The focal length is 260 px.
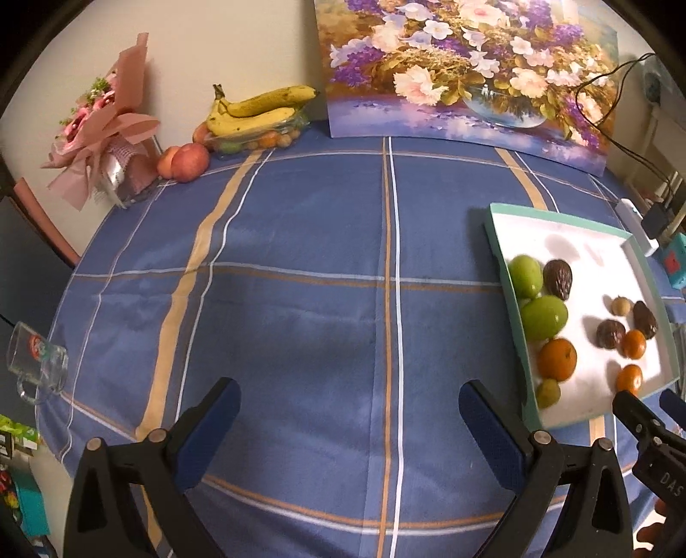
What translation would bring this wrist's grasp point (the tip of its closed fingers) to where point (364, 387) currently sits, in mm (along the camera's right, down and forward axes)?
(14, 32, 67)

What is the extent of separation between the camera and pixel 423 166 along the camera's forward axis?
32.6cm

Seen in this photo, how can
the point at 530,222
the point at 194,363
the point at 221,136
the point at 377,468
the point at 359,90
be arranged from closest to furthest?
1. the point at 377,468
2. the point at 194,363
3. the point at 530,222
4. the point at 359,90
5. the point at 221,136

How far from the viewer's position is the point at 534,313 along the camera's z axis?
0.587ft

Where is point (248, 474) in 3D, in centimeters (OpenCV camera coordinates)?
(-7.8, 13.8, 16.7)

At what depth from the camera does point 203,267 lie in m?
0.273

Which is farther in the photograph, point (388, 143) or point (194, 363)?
point (388, 143)

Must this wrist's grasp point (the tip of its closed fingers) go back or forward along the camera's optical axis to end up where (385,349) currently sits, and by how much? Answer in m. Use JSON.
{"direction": "forward", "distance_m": 0.081}

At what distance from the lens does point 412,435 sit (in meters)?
0.175

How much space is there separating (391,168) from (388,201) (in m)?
0.072

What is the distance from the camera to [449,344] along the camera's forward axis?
20.8cm

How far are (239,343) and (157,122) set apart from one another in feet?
1.284

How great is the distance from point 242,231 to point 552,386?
1.164ft

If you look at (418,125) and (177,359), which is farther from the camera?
(418,125)

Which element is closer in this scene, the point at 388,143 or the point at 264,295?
the point at 264,295

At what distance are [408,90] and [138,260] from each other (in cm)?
49.5

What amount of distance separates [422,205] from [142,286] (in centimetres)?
37.4

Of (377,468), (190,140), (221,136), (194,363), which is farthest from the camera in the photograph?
(190,140)

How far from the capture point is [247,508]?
0.495 ft

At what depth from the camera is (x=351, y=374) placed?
0.204 metres

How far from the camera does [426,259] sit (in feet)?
0.823

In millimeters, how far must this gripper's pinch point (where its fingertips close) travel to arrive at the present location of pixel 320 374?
81

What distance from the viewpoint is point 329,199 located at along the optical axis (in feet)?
0.996

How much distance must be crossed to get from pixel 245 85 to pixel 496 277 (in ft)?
1.759

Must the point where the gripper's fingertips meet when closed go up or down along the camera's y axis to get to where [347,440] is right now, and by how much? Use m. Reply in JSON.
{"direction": "down", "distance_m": 0.069}

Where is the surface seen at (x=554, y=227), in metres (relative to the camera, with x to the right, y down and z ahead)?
(0.263, -0.094, 0.247)

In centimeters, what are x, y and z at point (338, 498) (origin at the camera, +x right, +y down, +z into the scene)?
(-0.6, 14.5, 15.5)
